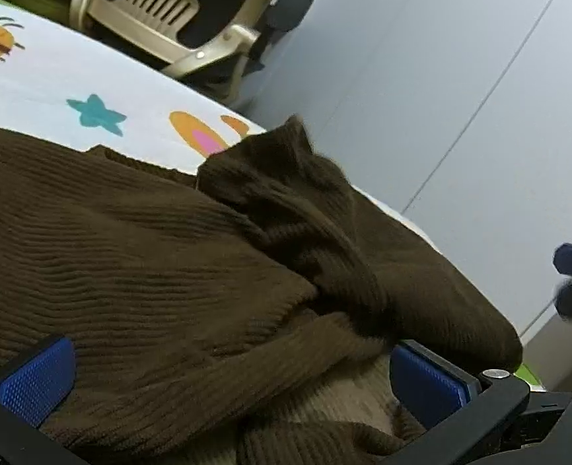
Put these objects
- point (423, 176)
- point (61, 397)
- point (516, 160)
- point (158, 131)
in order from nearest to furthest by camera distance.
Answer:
1. point (61, 397)
2. point (158, 131)
3. point (516, 160)
4. point (423, 176)

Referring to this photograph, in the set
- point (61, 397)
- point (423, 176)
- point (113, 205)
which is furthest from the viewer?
point (423, 176)

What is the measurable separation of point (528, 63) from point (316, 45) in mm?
661

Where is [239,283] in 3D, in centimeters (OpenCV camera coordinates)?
(-1.9, 2.1, 20.5)

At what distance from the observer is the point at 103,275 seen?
159 mm

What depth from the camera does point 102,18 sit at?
0.965 meters

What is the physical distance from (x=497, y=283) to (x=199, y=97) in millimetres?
617

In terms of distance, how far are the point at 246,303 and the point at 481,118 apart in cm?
82.2

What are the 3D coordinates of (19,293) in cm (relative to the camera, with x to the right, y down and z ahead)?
(-7.7, 1.8, 12.9)

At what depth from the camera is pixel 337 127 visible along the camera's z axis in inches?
46.57

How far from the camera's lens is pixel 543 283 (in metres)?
0.729

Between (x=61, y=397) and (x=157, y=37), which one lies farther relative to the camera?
(x=157, y=37)

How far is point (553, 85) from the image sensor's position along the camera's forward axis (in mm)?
765

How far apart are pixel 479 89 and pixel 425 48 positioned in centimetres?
18.9

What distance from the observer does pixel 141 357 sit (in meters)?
0.149

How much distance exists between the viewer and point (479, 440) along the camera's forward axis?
0.074 metres

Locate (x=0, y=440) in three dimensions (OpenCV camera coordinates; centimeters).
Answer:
(-4.6, 3.5, 6.7)

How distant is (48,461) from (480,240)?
33.98 inches

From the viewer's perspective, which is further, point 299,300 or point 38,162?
point 299,300

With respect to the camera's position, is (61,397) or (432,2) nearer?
(61,397)

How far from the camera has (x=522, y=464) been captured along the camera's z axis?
0.063 m

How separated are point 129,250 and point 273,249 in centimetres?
7.5

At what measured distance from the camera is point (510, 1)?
0.853m
